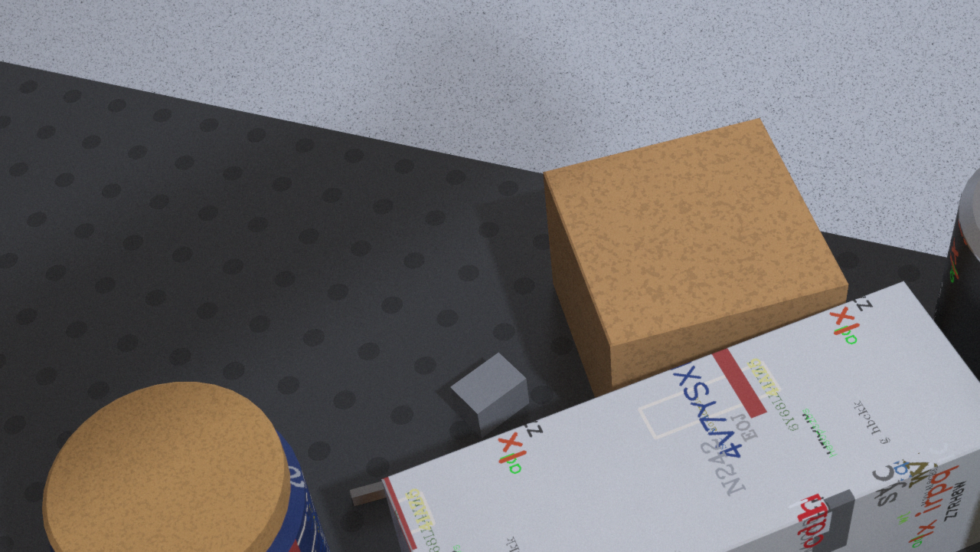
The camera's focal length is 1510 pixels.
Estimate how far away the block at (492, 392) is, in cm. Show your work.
Physical size ~ 3.1 cm
Edge pixels: (460, 416), (520, 372)
Size in pixels = sqrt((520 - 460)**2 + (416 - 372)**2) = 74 px
Depth = focal length * physical size / size in pixels = 1510 * 3.1 / 74 = 63.3 cm
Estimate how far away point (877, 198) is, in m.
1.592
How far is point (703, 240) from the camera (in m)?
0.578
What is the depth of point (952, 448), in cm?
50.9
